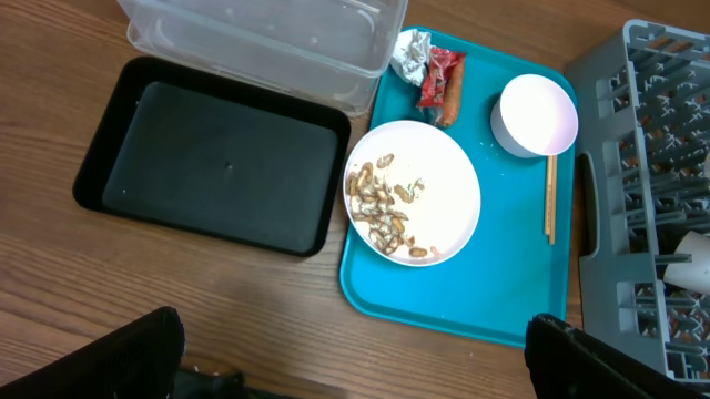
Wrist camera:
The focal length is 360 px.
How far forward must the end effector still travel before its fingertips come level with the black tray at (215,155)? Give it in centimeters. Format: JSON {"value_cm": 35.0}
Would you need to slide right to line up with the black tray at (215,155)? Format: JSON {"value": false}
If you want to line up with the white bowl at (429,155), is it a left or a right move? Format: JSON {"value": "right"}
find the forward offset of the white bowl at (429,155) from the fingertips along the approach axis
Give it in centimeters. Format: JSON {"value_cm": 38.4}
